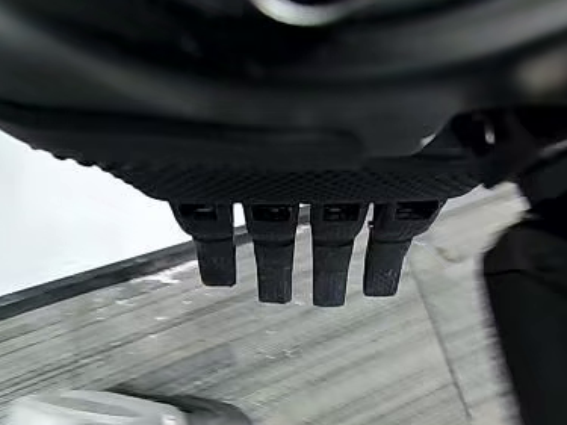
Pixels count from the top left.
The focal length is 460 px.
From where the picture was taken, point (92, 82) is about 48 millimeters away.
The estimated depth of point (3, 65) from the camera is 49 millimeters.
The distance from point (3, 65) to point (92, 82) is 9 millimeters.
The straight-line distance between point (248, 339) and point (142, 357) is 132 millimeters.
